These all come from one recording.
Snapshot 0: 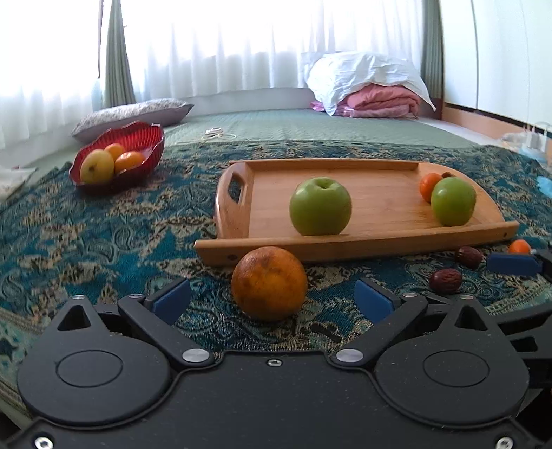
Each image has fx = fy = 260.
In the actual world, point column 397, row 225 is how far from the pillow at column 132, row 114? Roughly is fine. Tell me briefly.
About 1.33 m.

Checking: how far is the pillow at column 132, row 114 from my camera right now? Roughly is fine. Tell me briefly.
Roughly 1.11 m.

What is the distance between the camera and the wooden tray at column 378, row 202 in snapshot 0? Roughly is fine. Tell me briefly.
Roughly 0.32 m.

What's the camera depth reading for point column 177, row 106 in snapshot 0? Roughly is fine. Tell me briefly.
Maybe 1.22 m.

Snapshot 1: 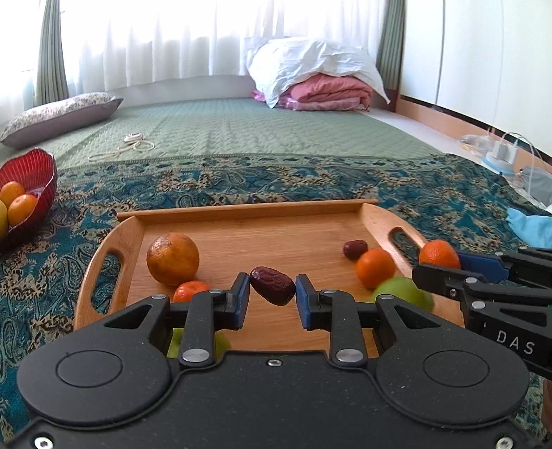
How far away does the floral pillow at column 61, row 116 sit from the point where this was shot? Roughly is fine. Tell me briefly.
0.82 m.

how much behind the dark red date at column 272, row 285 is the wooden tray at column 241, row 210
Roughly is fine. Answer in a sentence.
My estimate is 0.19 m.

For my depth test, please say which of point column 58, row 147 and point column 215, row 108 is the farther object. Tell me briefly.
Farther: point column 215, row 108

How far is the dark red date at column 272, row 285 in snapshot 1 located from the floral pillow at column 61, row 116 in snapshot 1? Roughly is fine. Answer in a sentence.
I'd say 1.29 m.

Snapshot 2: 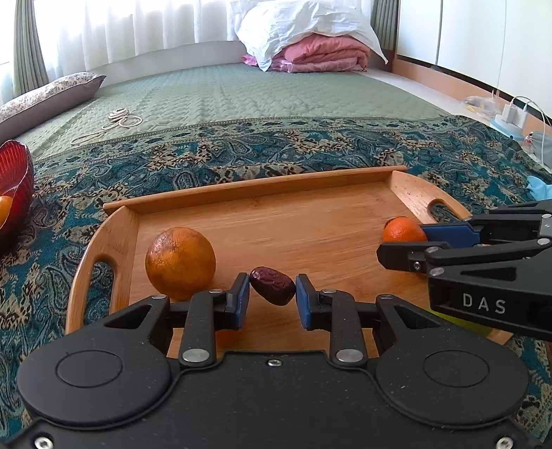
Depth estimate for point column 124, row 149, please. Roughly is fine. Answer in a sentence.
That's 0.41 m.

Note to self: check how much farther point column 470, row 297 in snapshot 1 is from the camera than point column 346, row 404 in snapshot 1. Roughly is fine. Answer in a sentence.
Point column 470, row 297 in snapshot 1 is farther by 0.06 m.

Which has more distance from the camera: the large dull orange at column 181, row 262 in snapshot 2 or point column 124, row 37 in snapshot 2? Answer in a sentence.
Point column 124, row 37 in snapshot 2 is the farther one.

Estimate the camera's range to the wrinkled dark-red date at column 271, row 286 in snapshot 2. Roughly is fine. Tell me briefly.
Somewhere near 0.15 m.

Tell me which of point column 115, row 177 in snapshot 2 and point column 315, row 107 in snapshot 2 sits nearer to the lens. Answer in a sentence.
Point column 115, row 177 in snapshot 2 is the nearer one.

